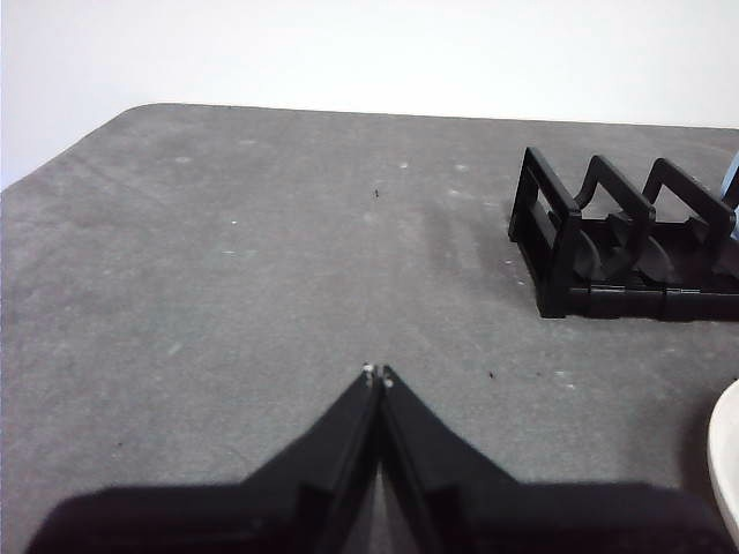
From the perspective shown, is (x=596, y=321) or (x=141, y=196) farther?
(x=141, y=196)

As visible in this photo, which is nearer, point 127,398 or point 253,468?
point 253,468

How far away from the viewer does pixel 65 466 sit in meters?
0.242

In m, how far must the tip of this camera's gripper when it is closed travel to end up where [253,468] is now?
0.141

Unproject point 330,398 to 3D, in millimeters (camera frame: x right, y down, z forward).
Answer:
(-26, 66, 284)

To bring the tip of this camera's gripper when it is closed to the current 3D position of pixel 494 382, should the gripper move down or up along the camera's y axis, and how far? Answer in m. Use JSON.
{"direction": "down", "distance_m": 0.034}

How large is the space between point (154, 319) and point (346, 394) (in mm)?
260

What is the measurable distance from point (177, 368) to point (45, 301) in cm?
11.9

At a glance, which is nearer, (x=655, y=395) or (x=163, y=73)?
(x=655, y=395)

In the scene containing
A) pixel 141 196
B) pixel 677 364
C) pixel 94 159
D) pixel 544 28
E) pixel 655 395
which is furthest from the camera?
pixel 544 28

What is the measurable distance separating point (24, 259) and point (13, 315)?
73 mm

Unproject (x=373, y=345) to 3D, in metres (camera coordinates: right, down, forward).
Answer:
(-0.003, 0.042, 0.324)

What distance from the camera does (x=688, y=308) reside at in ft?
1.170

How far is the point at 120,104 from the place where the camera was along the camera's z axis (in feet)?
2.435

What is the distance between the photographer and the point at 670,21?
0.688m

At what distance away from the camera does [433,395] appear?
0.291 m

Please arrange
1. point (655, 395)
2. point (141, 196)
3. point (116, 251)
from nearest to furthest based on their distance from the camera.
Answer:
point (655, 395) → point (116, 251) → point (141, 196)

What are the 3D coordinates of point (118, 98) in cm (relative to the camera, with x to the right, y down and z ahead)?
(-36.4, -25.1, 73.8)

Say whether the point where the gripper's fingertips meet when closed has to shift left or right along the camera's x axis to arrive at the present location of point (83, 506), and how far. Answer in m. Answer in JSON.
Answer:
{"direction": "left", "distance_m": 0.030}

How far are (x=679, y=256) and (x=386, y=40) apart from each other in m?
0.475

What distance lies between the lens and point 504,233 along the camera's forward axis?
18.11 inches

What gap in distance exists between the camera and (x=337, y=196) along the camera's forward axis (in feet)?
1.655

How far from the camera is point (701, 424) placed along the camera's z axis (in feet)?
0.929

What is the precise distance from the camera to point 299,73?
2.381 ft

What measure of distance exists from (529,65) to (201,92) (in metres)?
0.455

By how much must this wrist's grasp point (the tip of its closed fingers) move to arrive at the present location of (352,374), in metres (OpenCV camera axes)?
(-0.015, 0.029, 0.168)

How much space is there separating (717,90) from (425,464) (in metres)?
0.855
